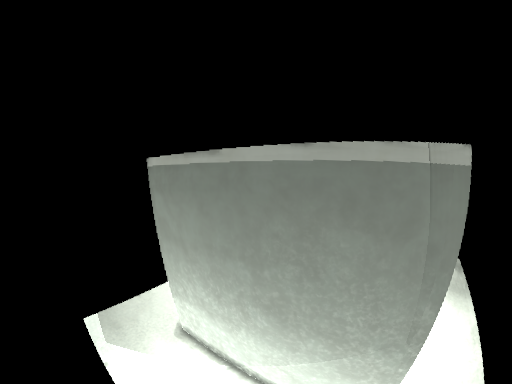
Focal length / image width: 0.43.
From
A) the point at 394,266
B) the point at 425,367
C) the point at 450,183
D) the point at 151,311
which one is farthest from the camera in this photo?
the point at 151,311

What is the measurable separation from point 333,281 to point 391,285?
1.232 feet

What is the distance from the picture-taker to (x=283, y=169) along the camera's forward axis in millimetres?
1365

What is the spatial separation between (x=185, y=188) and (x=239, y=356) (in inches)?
81.53

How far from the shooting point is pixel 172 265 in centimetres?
260.9

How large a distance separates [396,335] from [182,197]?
2.164 metres

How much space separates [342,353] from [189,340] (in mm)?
2451

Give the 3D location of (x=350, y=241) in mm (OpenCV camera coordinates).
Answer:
(540, 283, 1170)

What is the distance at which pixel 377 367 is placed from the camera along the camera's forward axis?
1.120 metres

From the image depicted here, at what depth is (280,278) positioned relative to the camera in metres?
1.540

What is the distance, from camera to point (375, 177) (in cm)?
102.7

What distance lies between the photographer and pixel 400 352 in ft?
3.304

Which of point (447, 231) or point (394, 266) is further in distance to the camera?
point (394, 266)

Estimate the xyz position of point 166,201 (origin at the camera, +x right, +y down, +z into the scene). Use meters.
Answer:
(-1.006, 0.107, 2.359)

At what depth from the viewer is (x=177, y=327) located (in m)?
3.032

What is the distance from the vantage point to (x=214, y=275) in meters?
2.051

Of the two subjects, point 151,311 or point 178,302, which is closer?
point 178,302

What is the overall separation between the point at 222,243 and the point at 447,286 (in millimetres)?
1705

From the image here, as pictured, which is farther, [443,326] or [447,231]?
[443,326]

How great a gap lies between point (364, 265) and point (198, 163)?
1.505 m

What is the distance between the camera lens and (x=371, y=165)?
102.9 cm

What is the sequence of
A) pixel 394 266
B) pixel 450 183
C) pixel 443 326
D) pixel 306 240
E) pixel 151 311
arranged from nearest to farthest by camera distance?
pixel 450 183 < pixel 394 266 < pixel 306 240 < pixel 443 326 < pixel 151 311

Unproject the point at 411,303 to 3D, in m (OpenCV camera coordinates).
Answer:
(0.911, 0.653, 0.963)
